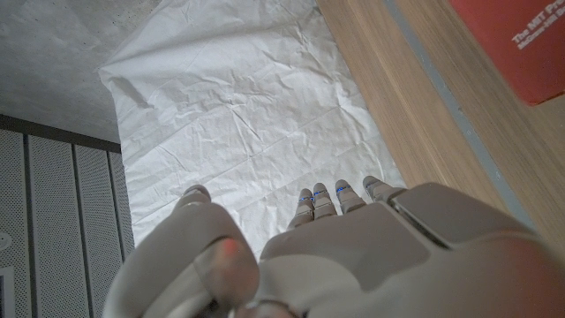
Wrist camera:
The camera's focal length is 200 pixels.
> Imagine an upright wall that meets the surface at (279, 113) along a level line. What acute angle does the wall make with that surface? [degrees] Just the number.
0
